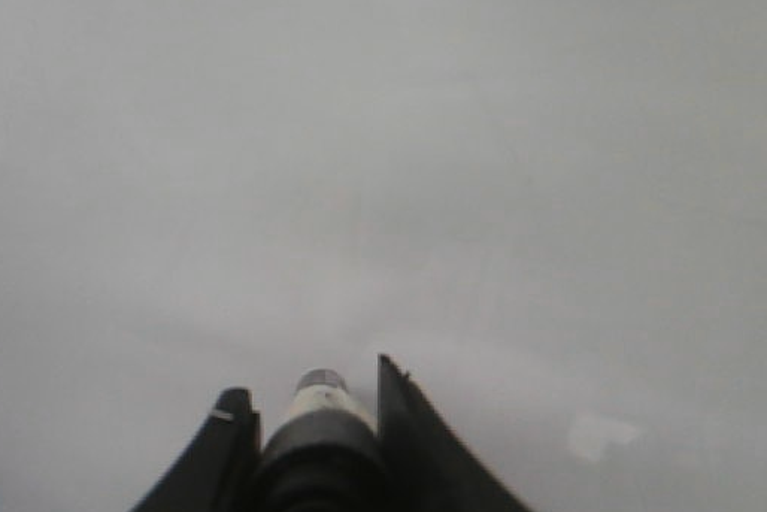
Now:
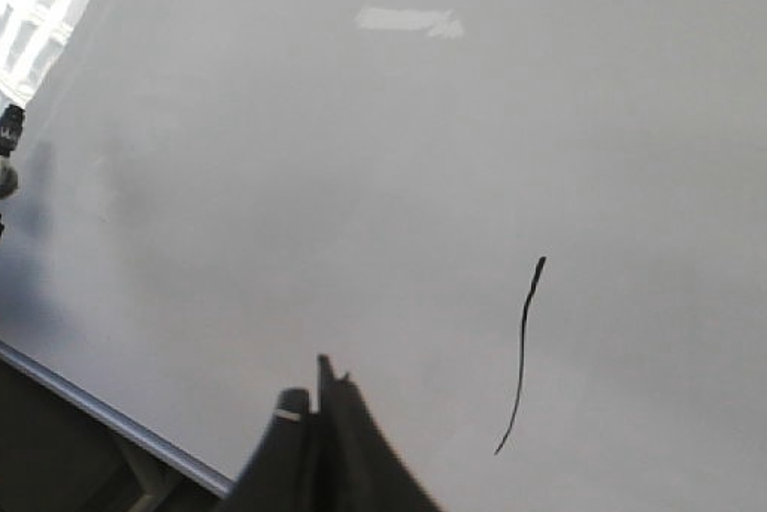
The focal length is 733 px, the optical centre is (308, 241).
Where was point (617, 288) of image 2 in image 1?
[488, 414]
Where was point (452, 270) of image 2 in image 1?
[259, 363]
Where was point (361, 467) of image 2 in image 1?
on the gripper
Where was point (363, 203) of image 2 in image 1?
[125, 258]
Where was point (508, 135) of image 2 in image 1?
[307, 173]
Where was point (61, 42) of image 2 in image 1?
out of view
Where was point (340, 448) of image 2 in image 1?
on the gripper
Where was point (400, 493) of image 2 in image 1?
on the gripper
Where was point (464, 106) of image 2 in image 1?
[239, 123]
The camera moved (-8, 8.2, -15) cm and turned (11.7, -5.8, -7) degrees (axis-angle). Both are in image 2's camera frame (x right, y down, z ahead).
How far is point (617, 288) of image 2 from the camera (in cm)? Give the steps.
In image 1: (488, 414)
Lens distortion: small
With the camera's turn undone = (488, 414) rotated by (-11.7, 5.8, 7) degrees = (552, 619)
Disparity in y = 619 − 288 = 331 px
Pixels from centre = 619 − 241 = 378 px
Depth = (focal length × move down − pixels from centre × move ahead) ÷ disparity = (733 × 8.2 − 378 × (-15)) ÷ 331 = (6010.6 − (-5670)) ÷ 331 = 11680.6 ÷ 331 = 35.3 cm
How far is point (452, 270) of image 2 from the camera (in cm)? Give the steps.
In image 1: (259, 363)
Lens distortion: small
With the camera's turn undone = (259, 363) rotated by (-11.7, 5.8, 7) degrees = (308, 521)
Disparity in y = 521 − 270 = 251 px
Pixels from centre = 521 − 241 = 280 px
Depth = (focal length × move down − pixels from centre × move ahead) ÷ disparity = (733 × 8.2 − 280 × (-15)) ÷ 251 = (6010.6 − (-4200)) ÷ 251 = 10210.6 ÷ 251 = 40.7 cm
